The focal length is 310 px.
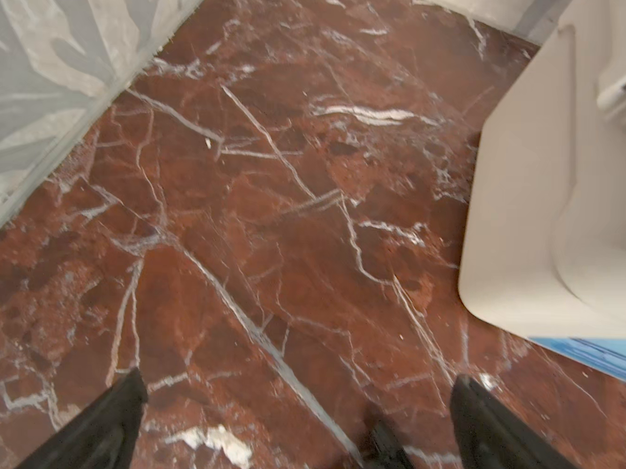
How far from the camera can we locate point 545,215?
0.567 ft

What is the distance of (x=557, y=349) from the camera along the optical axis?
238mm

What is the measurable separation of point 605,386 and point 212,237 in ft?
1.018

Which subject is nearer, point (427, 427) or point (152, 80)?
point (427, 427)

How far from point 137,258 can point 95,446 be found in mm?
180

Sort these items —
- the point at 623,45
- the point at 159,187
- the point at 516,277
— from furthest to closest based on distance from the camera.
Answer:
the point at 159,187
the point at 516,277
the point at 623,45

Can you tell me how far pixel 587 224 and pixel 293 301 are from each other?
17.2cm

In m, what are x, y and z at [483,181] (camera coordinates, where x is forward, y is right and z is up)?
(0.266, 0.139, 0.042)

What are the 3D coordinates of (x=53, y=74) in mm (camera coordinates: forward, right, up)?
(273, -244, 141)

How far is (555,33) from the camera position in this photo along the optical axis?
0.221 m

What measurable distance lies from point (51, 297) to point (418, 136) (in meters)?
0.327

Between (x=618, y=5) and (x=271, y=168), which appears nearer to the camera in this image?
(x=618, y=5)

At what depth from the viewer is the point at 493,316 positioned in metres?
0.230

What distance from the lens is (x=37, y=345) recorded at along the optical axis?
205mm

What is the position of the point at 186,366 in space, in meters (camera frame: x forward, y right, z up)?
(0.215, -0.087, -0.083)

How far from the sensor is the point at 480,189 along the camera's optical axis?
26.7 centimetres

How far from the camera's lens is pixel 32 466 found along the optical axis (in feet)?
0.203

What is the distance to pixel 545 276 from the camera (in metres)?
0.167

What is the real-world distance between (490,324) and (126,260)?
27.5 centimetres

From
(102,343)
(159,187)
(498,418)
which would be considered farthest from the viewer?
(159,187)

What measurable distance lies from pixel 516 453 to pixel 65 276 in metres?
0.270

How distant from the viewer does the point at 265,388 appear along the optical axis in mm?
218

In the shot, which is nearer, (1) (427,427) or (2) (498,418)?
(2) (498,418)
